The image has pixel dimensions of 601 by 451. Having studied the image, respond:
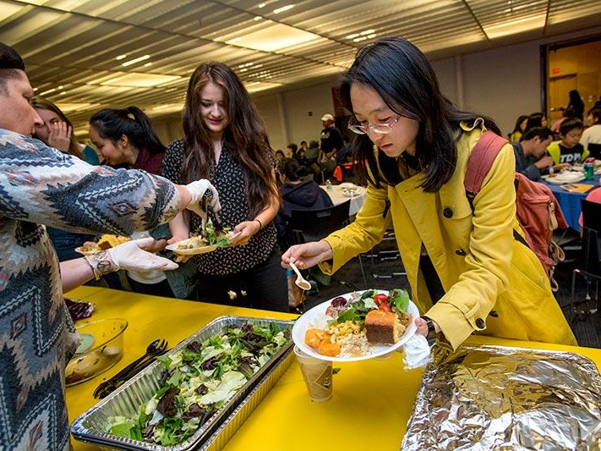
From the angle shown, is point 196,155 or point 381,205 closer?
point 381,205

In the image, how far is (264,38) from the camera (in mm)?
6658

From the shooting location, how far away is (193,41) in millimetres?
6276

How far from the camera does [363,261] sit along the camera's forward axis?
5138mm

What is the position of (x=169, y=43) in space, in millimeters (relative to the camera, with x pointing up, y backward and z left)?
(2851, -6262, 2050)

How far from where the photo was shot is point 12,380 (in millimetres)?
753

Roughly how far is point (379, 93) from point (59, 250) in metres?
2.16

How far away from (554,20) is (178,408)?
9.69 metres

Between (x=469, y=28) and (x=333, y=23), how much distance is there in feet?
10.3

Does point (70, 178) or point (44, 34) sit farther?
point (44, 34)

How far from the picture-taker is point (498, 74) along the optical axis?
10.3 metres

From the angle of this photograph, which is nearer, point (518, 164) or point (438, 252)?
point (438, 252)

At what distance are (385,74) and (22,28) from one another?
569 centimetres

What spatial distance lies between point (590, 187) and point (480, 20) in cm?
483

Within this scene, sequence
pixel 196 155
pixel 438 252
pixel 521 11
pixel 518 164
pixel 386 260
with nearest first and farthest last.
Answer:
pixel 438 252
pixel 196 155
pixel 518 164
pixel 386 260
pixel 521 11

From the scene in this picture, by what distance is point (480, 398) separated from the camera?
938 mm

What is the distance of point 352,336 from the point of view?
1062mm

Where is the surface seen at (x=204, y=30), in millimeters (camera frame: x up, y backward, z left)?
(2823, -5753, 1376)

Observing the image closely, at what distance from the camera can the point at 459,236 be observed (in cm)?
120

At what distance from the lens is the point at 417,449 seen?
828mm

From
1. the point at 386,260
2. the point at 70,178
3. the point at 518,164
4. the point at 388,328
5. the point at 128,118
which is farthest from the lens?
the point at 386,260

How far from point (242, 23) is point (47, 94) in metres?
5.76

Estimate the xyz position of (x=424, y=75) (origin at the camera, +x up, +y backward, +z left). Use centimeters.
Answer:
(40, -104, -33)
